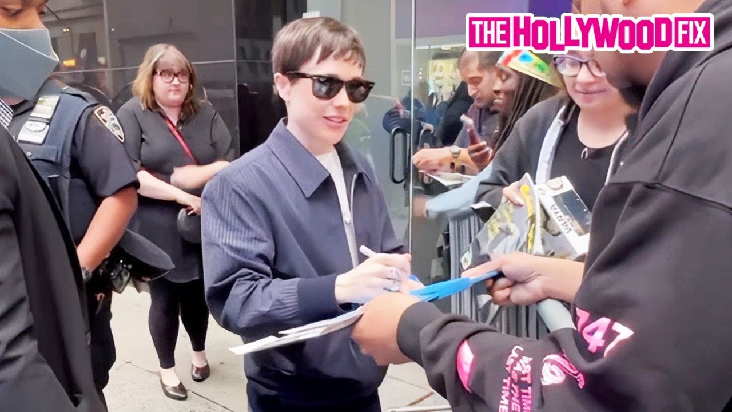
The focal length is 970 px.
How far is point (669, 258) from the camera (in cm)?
139.5
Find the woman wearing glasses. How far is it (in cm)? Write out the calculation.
Location: (170, 193)
Endpoints: (167, 47), (182, 399)
Size in pixels = sqrt((182 - 167)**2 + (399 - 47)**2) = 352 px
Actual size ~ 138.1 cm
Distance from the camera = focal length * actual size / size in pixels = 970 * 138.1 / 352 = 380.6 cm
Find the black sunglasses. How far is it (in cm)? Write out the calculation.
Location: (335, 86)
Endpoints: (285, 75), (370, 91)
Size in pixels = sqrt((370 - 285)**2 + (91 - 75)**2) = 86 px
Actual size ~ 20.1 cm
Distance from the camera = focal length * actual size / size in pixels = 970 * 20.1 / 86 = 226.7 cm
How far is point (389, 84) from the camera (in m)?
4.560
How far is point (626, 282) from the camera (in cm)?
142.4
